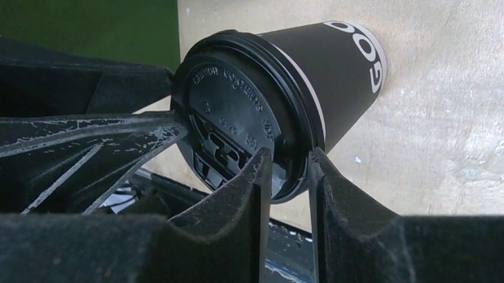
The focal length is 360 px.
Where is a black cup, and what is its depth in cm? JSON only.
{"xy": [275, 90], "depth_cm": 14.6}
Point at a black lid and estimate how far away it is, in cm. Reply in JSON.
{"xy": [232, 101], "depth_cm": 15.5}
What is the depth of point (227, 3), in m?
0.301
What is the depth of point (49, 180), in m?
0.147
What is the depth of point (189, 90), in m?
0.170
